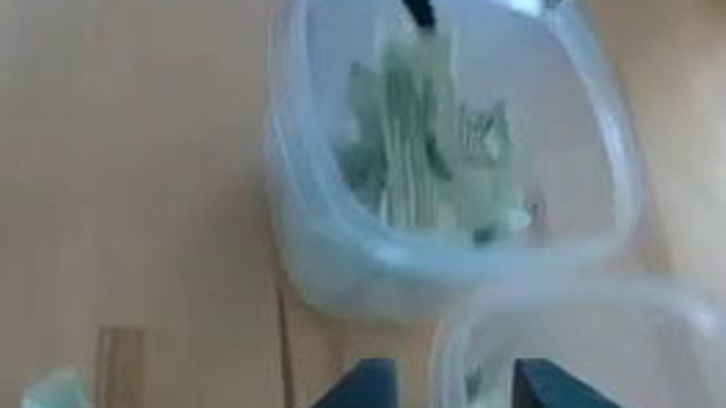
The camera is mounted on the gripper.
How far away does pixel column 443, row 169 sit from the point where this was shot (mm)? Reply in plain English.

The range from the camera to pixel column 443, row 169 is 230 millimetres.

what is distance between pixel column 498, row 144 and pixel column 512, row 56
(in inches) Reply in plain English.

The straight-line distance between pixel column 498, row 144 and pixel column 512, row 56 is 1 inch.

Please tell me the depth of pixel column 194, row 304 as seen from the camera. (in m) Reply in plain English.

From where the picture was taken, pixel column 194, row 304 is about 0.22 metres away.

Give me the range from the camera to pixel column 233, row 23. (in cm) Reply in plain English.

The distance from the camera to pixel column 233, row 23 is 27 centimetres.

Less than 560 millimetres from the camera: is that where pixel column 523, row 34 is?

yes

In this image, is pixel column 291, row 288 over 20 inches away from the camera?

no

